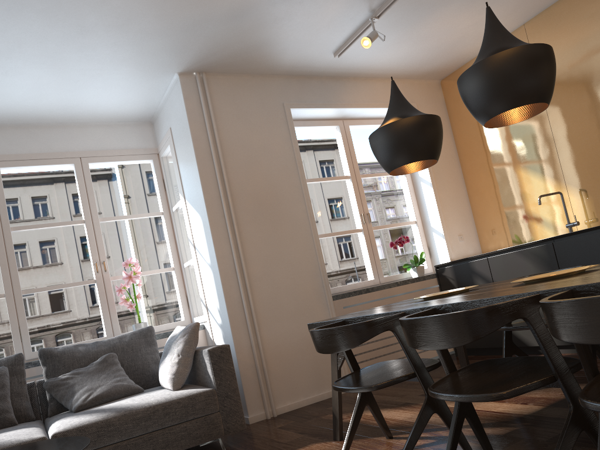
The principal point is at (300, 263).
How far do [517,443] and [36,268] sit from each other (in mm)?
58153

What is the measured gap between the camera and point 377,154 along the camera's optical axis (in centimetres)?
289

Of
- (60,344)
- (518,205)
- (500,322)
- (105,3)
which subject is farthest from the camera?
(60,344)

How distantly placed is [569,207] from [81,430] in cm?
412

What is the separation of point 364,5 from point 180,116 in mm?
1662

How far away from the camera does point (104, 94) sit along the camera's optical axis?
4183mm

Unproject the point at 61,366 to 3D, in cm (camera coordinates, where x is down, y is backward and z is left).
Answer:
(72, -363, 167)

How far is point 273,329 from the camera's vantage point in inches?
162

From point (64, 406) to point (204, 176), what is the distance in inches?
75.7

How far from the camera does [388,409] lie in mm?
3408

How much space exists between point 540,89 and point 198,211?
8.99 ft

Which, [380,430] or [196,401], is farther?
[196,401]

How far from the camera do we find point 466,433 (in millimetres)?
2563

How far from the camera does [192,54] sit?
387 centimetres

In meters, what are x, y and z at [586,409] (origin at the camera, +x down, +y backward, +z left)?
(0.47, -1.66, -0.92)

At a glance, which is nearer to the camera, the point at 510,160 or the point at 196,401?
the point at 196,401

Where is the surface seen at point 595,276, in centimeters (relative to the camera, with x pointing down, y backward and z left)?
(4, -178, -102)

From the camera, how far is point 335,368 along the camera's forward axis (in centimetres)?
294

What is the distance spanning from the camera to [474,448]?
2.33 m

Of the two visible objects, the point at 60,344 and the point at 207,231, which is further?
the point at 60,344

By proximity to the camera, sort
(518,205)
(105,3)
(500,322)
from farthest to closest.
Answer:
(518,205)
(105,3)
(500,322)

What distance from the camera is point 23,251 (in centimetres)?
5310

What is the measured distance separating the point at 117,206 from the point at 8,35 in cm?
5551
